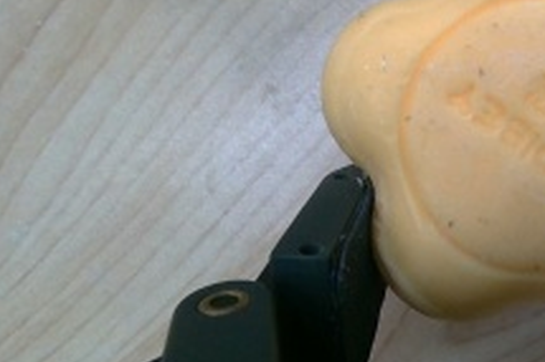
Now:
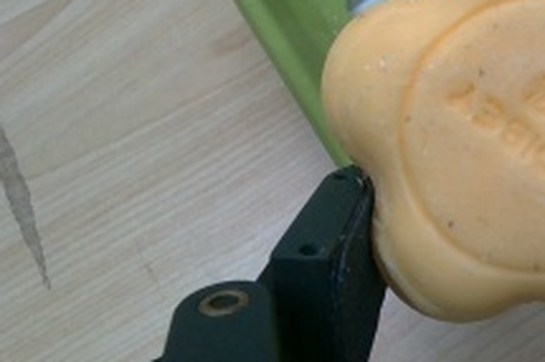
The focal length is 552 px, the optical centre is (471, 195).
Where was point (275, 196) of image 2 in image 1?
out of view
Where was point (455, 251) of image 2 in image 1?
moved
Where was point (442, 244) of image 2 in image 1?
moved
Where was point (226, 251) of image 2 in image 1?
out of view
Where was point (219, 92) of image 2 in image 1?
out of view
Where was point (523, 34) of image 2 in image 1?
moved
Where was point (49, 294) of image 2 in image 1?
out of view
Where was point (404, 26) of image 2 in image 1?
moved
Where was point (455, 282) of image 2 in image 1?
moved
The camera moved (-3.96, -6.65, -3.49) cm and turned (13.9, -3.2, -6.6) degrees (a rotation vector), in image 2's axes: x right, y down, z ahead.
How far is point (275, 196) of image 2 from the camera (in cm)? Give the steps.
Same point in image 1: out of view, so can't triangulate
Depth by eye ≈ 18.5 cm
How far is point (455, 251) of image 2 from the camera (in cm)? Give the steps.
Same point in image 1: it moved, so can't triangulate
Depth by eye ≈ 6.8 cm
